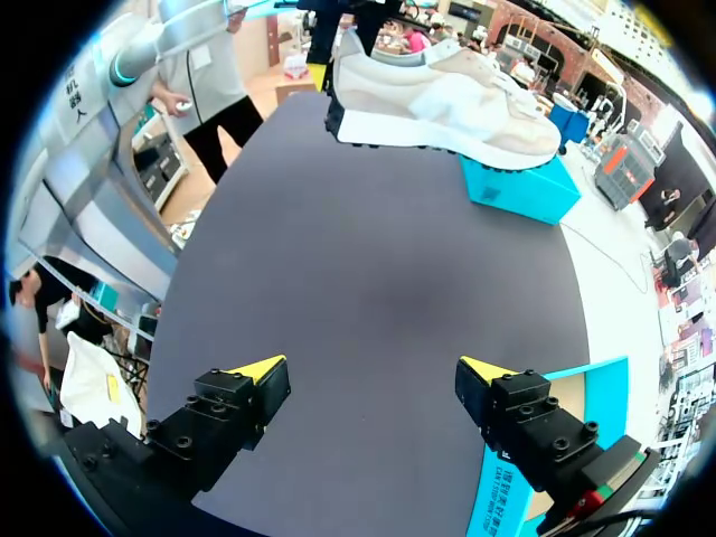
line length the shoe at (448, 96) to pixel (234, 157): 2.066 m
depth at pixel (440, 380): 0.343 m
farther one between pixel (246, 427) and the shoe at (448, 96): the shoe at (448, 96)
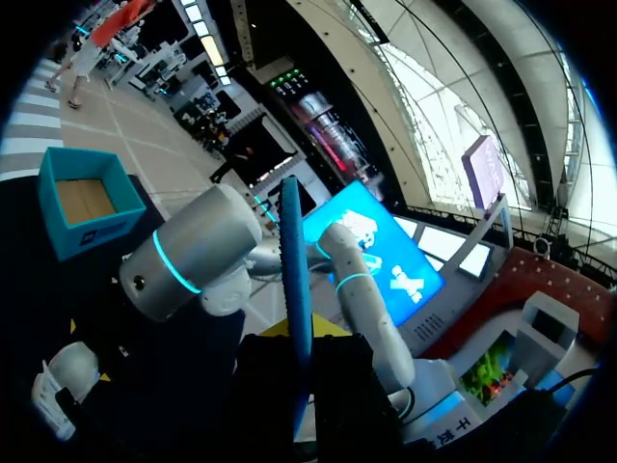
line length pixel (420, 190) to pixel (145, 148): 7.131 m
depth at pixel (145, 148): 2.347 m
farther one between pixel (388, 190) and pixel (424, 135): pixel (388, 190)
